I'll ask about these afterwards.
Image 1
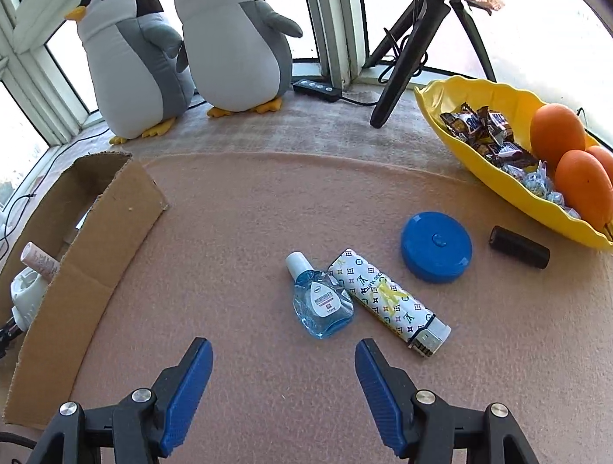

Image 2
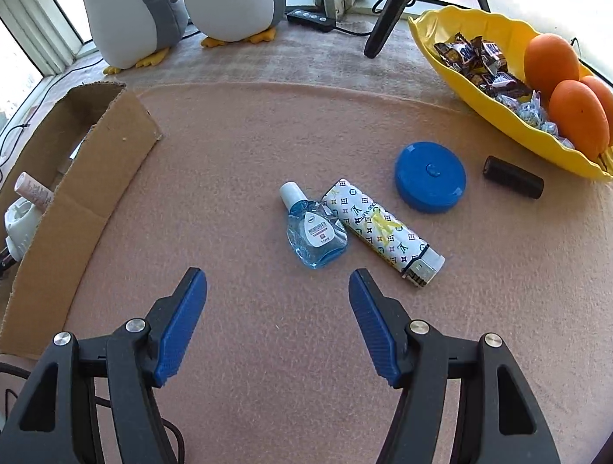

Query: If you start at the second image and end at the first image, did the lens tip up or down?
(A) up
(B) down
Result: (A) up
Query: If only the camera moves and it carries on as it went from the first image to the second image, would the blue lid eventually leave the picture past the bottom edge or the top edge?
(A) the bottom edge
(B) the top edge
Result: (B) the top edge
